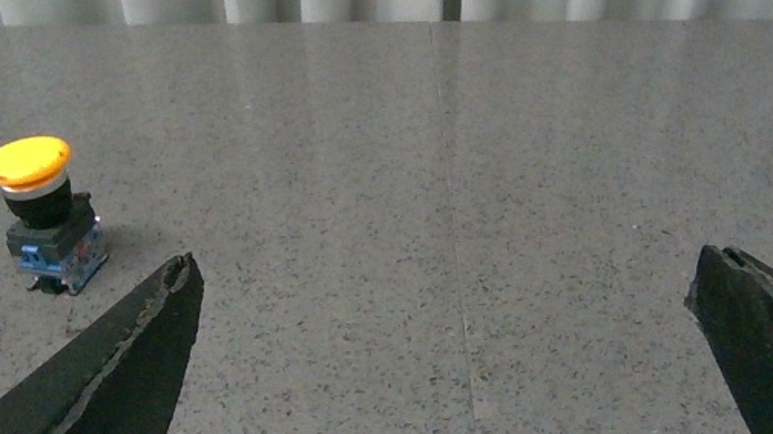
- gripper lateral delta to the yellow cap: left: 17.5 cm
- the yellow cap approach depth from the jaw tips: 16.4 cm
